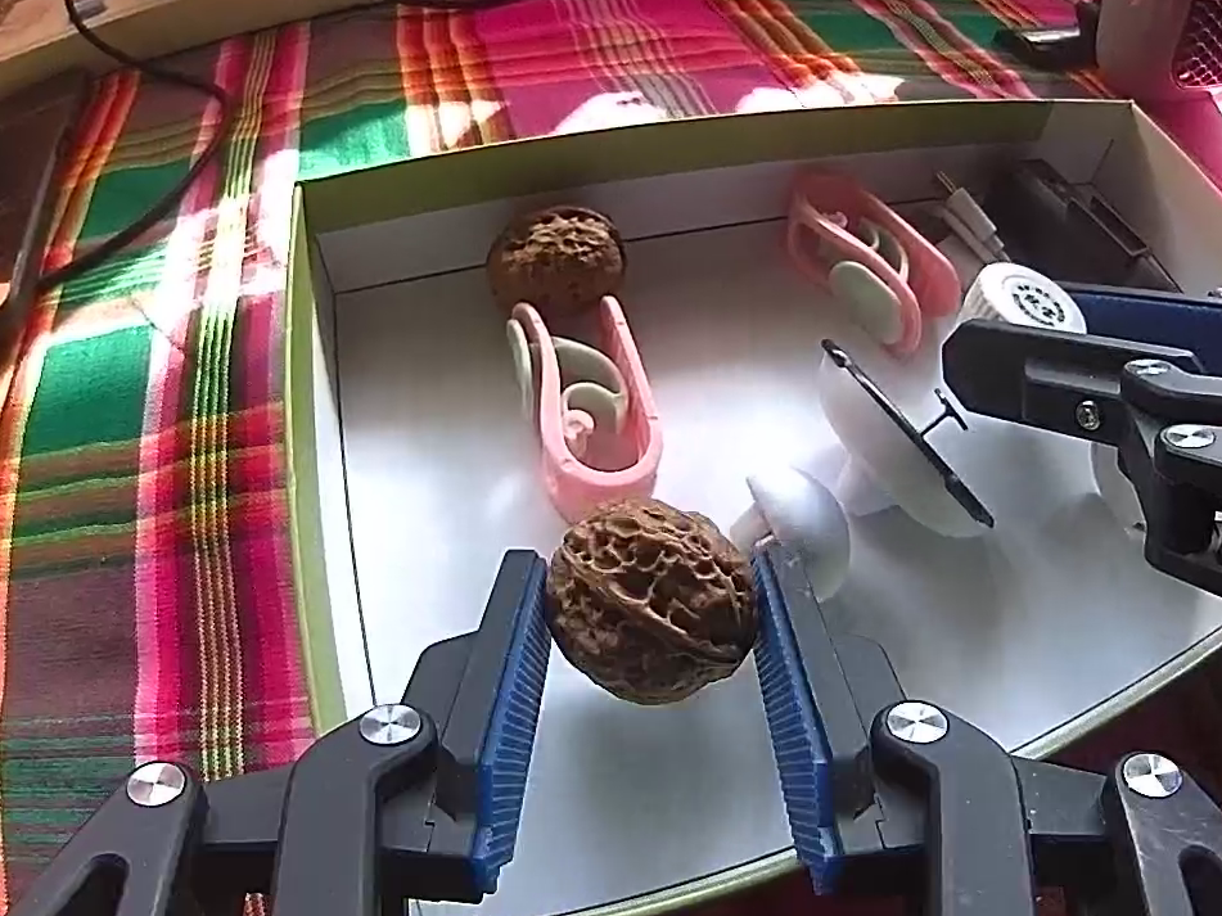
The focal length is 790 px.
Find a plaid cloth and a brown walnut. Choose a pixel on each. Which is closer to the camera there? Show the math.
Plaid cloth: pixel (58, 562), depth: about 13.3 cm
Brown walnut: pixel (650, 596), depth: about 10.4 cm
Compare the depths: 10.4 < 13.3
Answer: brown walnut
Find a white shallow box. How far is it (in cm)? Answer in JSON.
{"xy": [1036, 625], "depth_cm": 13.8}
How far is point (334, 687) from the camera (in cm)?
10.1
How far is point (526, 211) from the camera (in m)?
0.177
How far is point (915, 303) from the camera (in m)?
0.165
